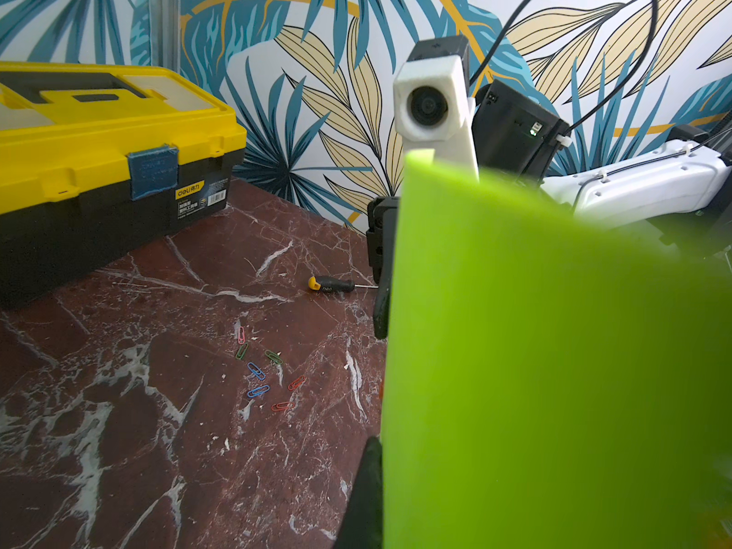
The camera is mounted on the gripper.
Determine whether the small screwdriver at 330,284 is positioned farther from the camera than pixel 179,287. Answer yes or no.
yes
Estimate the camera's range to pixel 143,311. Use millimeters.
around 417 millimeters
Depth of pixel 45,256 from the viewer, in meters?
around 0.355 meters
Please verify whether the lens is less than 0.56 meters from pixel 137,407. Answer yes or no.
yes
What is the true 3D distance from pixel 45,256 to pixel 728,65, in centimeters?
around 103.8 centimeters
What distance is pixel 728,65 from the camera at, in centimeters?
around 49.6 centimeters
